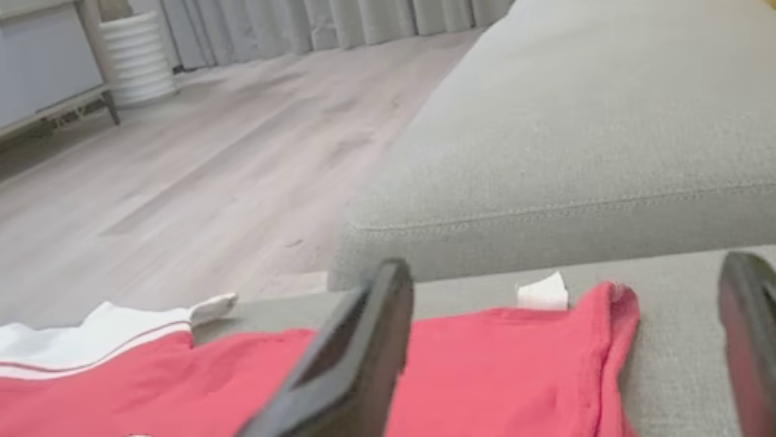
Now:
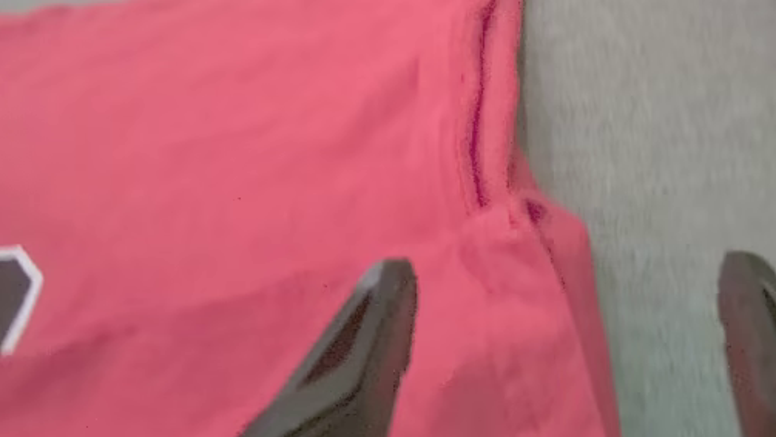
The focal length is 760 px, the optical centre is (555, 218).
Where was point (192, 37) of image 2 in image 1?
out of view
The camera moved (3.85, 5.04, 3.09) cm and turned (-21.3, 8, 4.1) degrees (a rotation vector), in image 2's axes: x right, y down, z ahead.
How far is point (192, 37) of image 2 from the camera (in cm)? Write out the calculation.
Match in image 1: out of view, so can't triangulate
Depth by eye ≈ 26.0 cm
